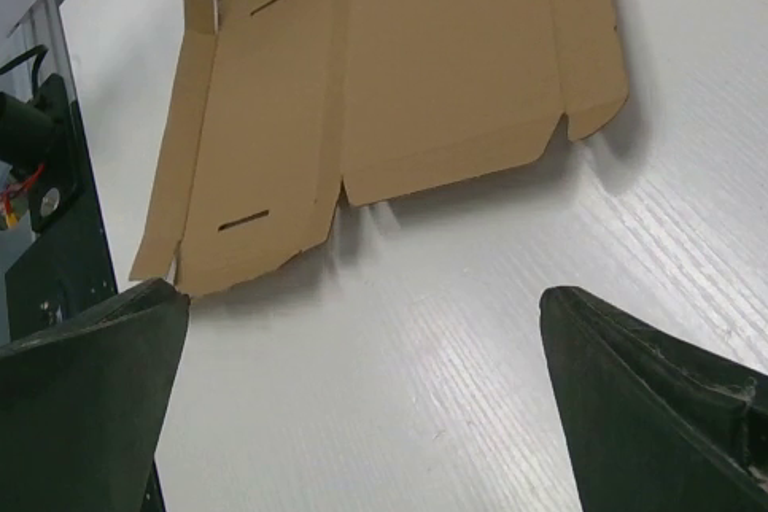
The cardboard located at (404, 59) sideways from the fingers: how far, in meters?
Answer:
right 0.023 meters
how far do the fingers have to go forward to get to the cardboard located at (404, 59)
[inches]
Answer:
9.7 inches
